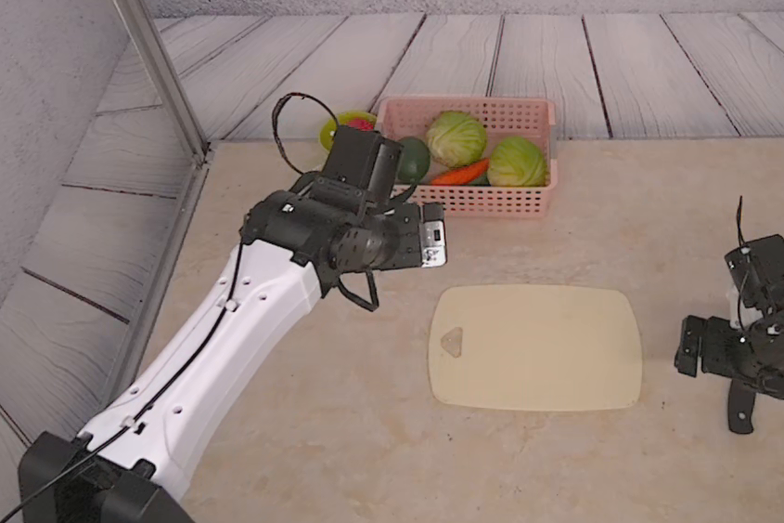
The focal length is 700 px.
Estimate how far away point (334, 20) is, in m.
1.090
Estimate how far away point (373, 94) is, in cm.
119.7
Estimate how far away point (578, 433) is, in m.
0.899
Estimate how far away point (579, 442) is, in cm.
88.6
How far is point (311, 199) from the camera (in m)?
0.611
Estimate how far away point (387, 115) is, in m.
1.191
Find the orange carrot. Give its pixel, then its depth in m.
(463, 174), 1.153 m
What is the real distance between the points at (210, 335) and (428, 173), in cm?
71.1
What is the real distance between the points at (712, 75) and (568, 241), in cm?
37.2
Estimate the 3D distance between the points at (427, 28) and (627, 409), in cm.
63.7
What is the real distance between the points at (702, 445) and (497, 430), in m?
0.261
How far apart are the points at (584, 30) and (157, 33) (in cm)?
66.9
